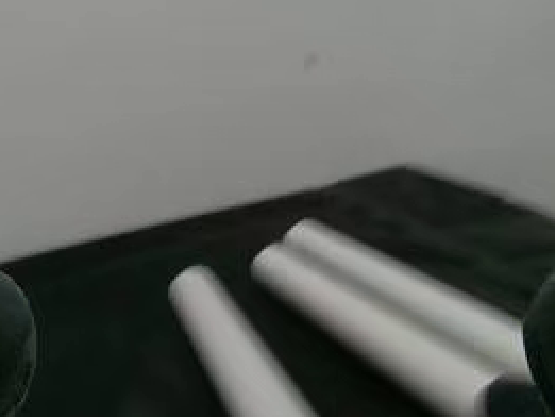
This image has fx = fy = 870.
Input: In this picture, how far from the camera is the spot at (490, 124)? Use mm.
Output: Roughly 898mm from the viewpoint.
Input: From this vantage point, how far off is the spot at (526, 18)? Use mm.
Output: Maybe 876mm.
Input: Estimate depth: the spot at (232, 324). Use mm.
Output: The camera is 515mm from the spot at (232, 324).
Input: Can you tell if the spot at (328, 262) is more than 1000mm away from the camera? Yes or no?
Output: no
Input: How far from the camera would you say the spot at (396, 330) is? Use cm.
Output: 49.7cm, roughly.
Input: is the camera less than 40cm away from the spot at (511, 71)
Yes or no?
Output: no
